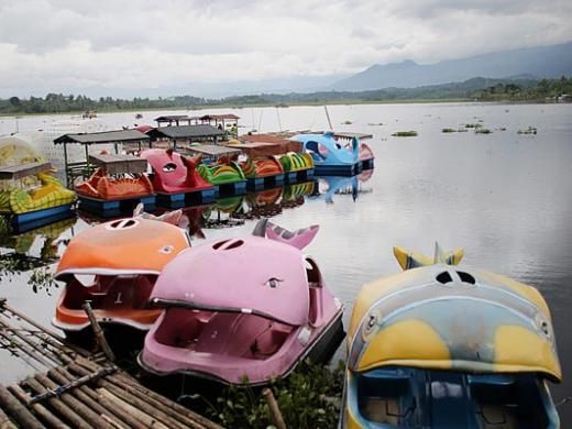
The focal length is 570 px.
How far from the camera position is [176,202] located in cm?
2361

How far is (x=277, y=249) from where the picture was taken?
26.3 ft

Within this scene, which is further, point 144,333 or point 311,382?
point 144,333

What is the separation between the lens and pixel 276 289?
720 centimetres

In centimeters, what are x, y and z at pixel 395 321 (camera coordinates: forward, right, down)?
(552, 105, 103)

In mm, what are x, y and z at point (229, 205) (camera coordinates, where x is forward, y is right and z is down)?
(24885, -2492, -412)

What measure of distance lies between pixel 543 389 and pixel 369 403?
1.83 m

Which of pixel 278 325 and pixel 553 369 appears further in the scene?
pixel 278 325

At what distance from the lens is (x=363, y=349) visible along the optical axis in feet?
18.4

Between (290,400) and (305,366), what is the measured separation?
3.74 feet

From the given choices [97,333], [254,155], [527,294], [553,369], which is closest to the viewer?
[553,369]

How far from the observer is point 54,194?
2055 centimetres

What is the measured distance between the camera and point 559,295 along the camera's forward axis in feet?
39.3

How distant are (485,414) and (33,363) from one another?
20.7 ft

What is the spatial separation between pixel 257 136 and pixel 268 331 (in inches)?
1487

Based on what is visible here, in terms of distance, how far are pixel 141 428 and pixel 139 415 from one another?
23 cm

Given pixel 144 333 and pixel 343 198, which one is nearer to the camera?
pixel 144 333

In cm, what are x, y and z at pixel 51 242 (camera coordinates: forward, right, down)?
(1750, -733, 87)

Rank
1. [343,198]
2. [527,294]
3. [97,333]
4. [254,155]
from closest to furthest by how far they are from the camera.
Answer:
[527,294] → [97,333] → [343,198] → [254,155]

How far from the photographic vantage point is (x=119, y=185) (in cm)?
2204

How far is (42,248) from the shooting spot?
55.0ft

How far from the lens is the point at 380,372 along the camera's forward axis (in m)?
6.87

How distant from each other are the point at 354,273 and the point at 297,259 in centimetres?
593
